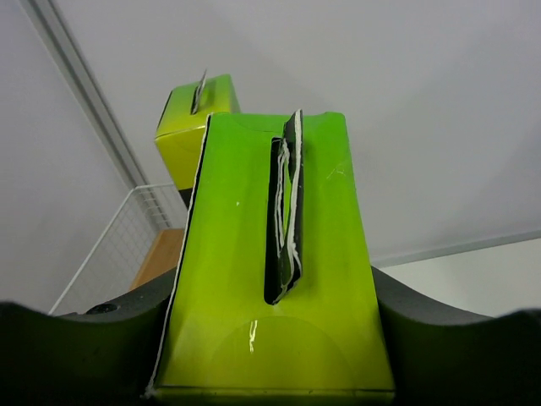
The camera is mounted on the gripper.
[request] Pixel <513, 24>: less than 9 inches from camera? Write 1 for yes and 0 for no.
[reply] 0
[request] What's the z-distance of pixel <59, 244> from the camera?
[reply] Its depth is about 42.7 centimeters.
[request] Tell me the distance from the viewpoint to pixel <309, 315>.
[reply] Somewhere near 7.5 centimeters.
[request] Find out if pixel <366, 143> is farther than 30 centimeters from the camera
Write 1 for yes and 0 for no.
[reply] 1
